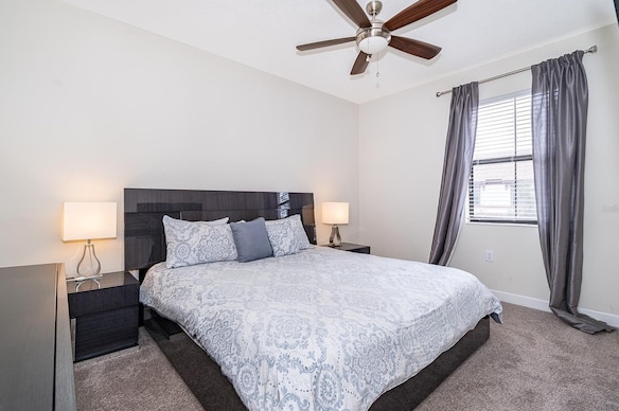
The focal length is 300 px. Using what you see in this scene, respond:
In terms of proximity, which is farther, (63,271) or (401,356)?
(63,271)

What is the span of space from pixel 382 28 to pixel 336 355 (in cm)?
204

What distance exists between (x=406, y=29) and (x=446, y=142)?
57.6 inches

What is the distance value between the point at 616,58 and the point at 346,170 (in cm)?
289

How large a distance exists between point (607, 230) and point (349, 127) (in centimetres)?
310

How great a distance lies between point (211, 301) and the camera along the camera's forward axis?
1.64m

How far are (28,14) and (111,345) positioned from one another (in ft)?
8.35

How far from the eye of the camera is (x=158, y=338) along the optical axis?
2.18m

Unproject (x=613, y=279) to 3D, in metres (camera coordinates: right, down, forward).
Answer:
(2.68, 0.65, 2.71)

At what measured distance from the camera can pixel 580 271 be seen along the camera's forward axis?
9.15 ft

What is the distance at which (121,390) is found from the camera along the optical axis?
1.74 meters

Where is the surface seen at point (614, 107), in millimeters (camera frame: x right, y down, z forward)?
(2633, -847, 2672)

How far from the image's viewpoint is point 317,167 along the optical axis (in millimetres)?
4132

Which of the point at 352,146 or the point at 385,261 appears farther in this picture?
the point at 352,146

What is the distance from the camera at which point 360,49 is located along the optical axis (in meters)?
2.22

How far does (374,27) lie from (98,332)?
2.87 m

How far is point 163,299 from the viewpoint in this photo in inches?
78.7

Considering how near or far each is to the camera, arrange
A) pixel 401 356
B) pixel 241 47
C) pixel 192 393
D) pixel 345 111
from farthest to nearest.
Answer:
pixel 345 111, pixel 241 47, pixel 192 393, pixel 401 356

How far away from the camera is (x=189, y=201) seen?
113 inches

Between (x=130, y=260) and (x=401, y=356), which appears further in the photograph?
(x=130, y=260)

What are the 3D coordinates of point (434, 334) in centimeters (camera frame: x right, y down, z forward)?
(66, 69, 161)

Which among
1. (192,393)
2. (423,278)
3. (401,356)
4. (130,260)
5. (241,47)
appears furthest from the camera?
(241,47)

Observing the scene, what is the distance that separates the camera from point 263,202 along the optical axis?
11.2 feet
